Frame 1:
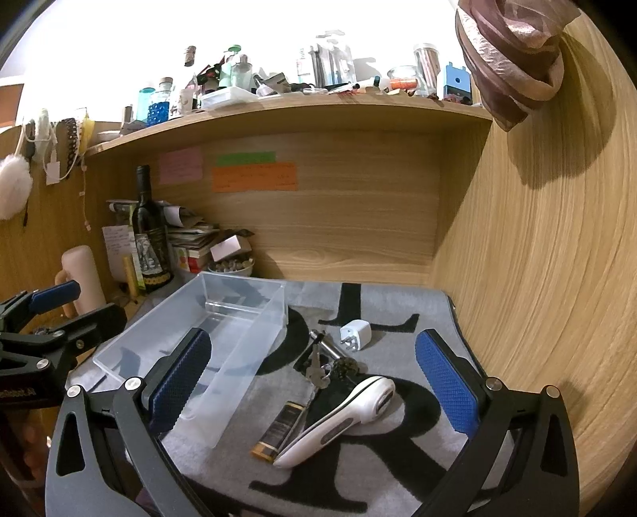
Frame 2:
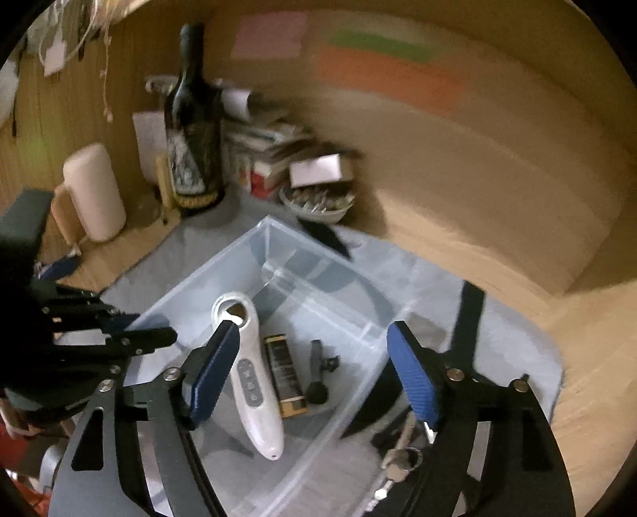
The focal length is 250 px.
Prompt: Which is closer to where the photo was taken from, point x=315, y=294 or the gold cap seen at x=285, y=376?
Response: Should be the gold cap seen at x=285, y=376.

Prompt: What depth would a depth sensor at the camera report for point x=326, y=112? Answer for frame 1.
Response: 30.2 cm, roughly.

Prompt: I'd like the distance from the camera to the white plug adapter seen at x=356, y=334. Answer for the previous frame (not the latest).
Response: Maybe 33.1 cm.

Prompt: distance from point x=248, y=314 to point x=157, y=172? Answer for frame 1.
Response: I get 48.0 cm.

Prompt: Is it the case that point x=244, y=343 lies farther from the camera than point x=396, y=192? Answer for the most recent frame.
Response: No

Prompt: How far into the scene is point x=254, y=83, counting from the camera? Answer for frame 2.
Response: I'd estimate 33.3 cm.

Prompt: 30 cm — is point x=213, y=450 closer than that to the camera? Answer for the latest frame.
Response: Yes

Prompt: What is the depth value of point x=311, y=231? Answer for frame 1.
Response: That's 54.8 cm.

